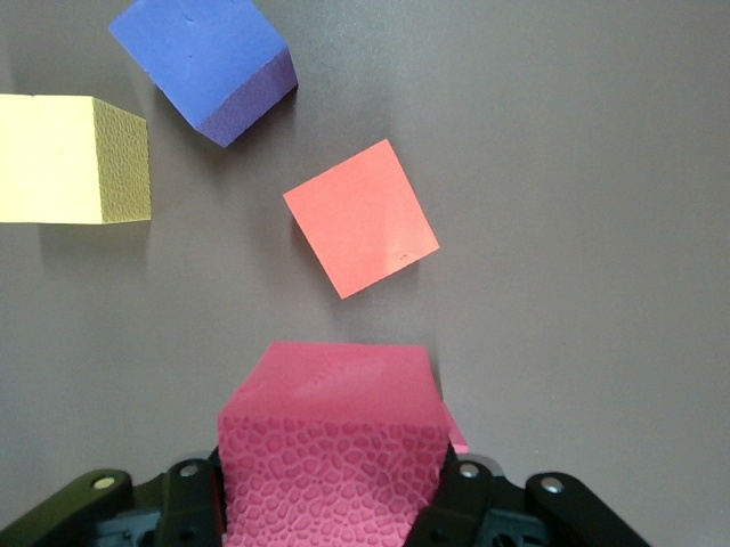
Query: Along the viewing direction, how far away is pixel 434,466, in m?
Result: Depth: 0.113 m.
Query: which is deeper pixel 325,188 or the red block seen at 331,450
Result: Pixel 325,188 sits farther back.
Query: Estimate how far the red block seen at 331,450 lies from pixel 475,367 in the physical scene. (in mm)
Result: About 212 mm.
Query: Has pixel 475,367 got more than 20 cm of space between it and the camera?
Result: yes
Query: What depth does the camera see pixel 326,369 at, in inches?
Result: 5.6 in or so.
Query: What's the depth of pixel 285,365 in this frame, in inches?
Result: I'd say 5.7 in.
